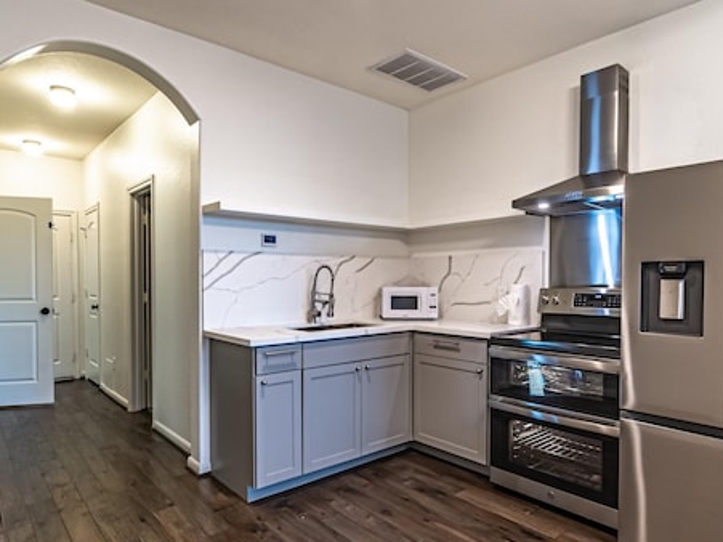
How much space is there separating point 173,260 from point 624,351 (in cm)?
312

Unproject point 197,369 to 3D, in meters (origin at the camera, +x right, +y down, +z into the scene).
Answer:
(-1.06, 0.64, 3.11)

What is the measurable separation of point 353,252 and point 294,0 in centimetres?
189

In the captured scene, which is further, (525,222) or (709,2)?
(525,222)

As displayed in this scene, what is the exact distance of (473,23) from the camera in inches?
114

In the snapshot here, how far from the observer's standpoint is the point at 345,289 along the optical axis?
12.9 ft

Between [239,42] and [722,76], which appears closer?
[722,76]

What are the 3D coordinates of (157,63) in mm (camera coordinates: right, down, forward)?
(-1223, -1242, 2943)

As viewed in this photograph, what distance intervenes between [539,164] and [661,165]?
78cm

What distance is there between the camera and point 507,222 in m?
3.58

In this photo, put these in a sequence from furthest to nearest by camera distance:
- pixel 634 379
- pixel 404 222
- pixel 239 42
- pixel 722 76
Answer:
pixel 404 222 → pixel 239 42 → pixel 722 76 → pixel 634 379

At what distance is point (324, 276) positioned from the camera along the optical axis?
12.5ft

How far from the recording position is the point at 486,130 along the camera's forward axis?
375 centimetres

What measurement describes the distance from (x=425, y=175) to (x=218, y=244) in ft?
6.40

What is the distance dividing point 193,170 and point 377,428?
2.12 meters

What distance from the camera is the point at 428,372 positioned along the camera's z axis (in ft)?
10.9

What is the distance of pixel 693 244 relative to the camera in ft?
6.57

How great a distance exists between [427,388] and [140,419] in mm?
2677

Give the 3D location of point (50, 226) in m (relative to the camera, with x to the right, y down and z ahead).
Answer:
(-3.34, -0.47, 5.19)

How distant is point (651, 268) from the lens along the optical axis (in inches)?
84.0

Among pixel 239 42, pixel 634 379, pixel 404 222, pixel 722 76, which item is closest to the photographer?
pixel 634 379

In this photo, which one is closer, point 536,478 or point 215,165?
point 536,478

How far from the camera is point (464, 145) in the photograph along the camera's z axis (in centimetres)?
391
